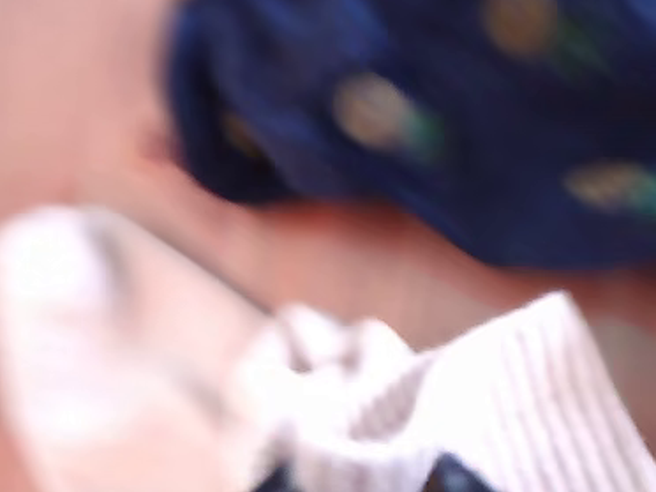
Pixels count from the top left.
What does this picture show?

A blurry close-up of pale, ribbed sock-like clothing and a dark blue patterned fabric item lying on a reddish-brown surface.

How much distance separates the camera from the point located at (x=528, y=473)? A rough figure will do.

13 centimeters, roughly.

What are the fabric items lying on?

They are lying on a reddish-brown surface.

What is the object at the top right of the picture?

A navy fabric item, probably a sock

